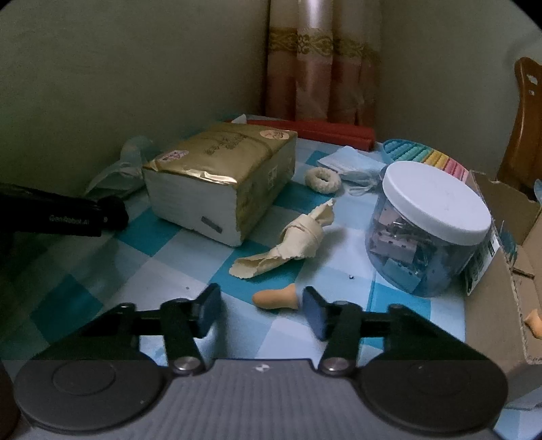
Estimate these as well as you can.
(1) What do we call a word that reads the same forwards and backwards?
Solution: A palindrome
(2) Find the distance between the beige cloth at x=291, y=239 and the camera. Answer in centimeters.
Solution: around 18.1 cm
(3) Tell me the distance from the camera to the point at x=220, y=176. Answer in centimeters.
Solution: around 17.2 cm
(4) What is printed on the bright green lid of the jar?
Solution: The jar's lid is white, not bright green.
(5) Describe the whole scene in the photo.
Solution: A black gripper reaches over a table with a blue patterned covering, with a small orange-tan object near its fingertips. Around it are a box with a gold top, a crumpled beige item, a jar and an open box at the right. A curtain and plain walls are in the background.
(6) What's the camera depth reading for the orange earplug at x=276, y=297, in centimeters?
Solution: around 15.1 cm
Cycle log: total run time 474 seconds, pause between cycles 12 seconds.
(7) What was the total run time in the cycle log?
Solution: The total run time was 474 seconds.
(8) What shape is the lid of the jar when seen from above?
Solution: The jar's lid is round.
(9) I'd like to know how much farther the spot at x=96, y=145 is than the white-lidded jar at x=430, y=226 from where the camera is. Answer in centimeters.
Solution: around 11.9 cm
